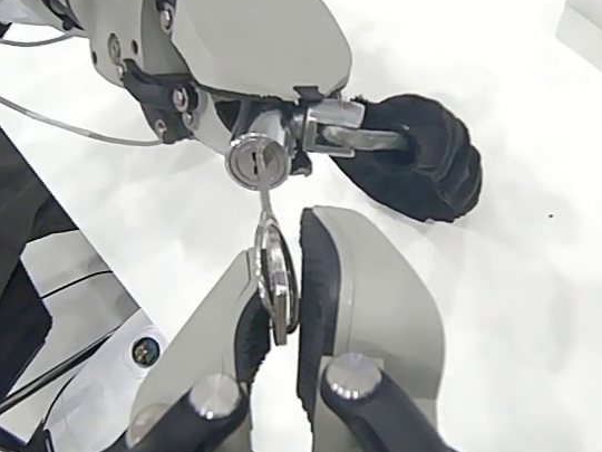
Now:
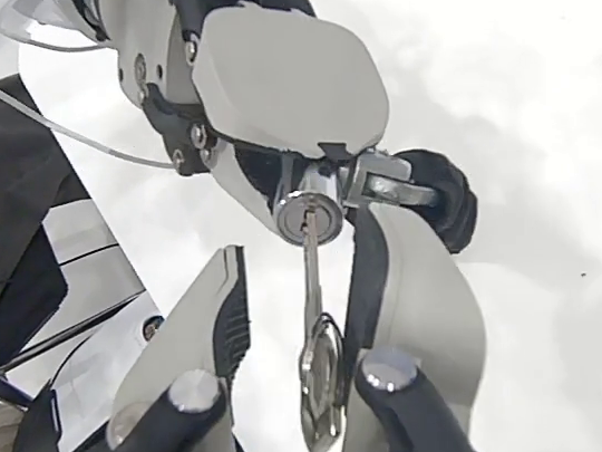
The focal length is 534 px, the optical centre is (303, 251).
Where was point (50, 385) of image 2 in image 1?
[43, 426]
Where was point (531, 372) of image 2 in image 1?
[514, 318]
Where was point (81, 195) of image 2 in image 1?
[58, 224]
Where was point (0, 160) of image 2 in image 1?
out of view
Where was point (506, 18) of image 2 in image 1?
out of view
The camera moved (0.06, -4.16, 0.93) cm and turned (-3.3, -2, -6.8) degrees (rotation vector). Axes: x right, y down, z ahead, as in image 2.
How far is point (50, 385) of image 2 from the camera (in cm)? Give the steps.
Same point in image 1: (43, 426)
Lens distortion: small
Without the rotation = (43, 426) rotated by (3.3, 2, 6.8) degrees = (53, 360)
Shift in y = 360 - 385 = -25 px
Pixels from centre = 360 - 251 = 109 px
Depth = (focal length × move down - pixels from centre × move ahead) / shift = (534 × (-4.16) - 109 × 0.93) / (-25) = (-2221.44 - 101.37) / (-25) = -2322.81 / (-25) = 92.9 cm
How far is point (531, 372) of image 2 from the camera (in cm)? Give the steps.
Same point in image 1: (514, 318)
Lens distortion: small
Without the rotation = (514, 318) rotated by (3.3, 2, 6.8) degrees = (527, 313)
Shift in y = 313 - 372 = -59 px
Pixels from centre = 313 - 251 = 62 px
Depth = (focal length × move down - pixels from centre × move ahead) / shift = (534 × (-4.16) - 62 × 0.93) / (-59) = (-2221.44 - 57.66) / (-59) = -2279.1 / (-59) = 38.6 cm
